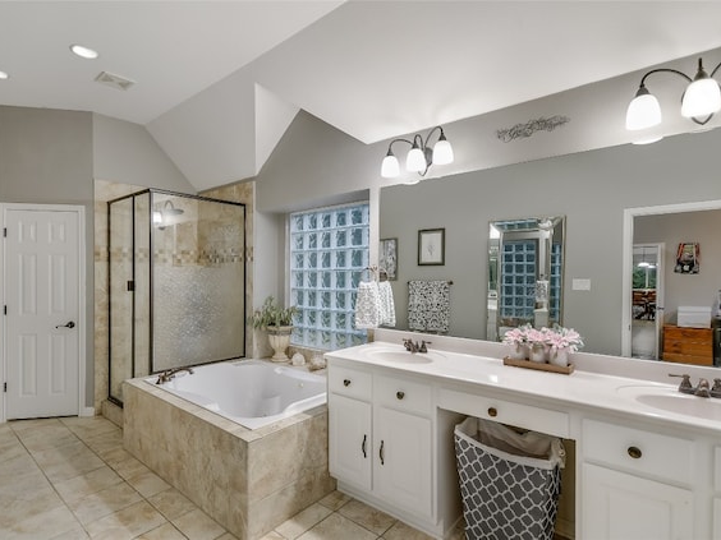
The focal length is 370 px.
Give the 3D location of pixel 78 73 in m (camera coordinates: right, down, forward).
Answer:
(-2.05, -1.43, 2.74)

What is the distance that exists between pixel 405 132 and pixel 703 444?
218cm

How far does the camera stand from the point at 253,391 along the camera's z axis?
3.26m

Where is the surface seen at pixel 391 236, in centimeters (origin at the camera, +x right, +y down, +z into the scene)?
(23, -24, 268)

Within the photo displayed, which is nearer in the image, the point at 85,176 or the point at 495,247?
the point at 495,247

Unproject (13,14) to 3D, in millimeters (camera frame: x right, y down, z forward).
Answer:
(-1949, -1436, 2125)

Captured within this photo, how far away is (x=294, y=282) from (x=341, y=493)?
2.04 metres

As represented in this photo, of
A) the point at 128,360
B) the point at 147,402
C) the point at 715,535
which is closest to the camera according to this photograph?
the point at 715,535

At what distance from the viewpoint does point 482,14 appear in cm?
170

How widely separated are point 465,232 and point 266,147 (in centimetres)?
202

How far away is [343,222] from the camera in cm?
338

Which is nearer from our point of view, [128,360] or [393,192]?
[393,192]

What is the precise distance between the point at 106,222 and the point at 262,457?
2890 millimetres

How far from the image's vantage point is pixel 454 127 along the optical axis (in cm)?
237

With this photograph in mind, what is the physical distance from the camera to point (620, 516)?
4.39ft

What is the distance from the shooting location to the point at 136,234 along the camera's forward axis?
131 inches

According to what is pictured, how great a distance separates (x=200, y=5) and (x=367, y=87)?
979 millimetres

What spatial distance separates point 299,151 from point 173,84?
106cm

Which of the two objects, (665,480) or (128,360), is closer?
(665,480)

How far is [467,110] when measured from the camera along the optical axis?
2.23 m

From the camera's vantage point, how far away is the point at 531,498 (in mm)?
1591

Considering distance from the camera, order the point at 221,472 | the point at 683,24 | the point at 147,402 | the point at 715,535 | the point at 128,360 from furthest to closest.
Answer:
1. the point at 128,360
2. the point at 147,402
3. the point at 221,472
4. the point at 683,24
5. the point at 715,535

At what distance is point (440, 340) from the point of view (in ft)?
7.90
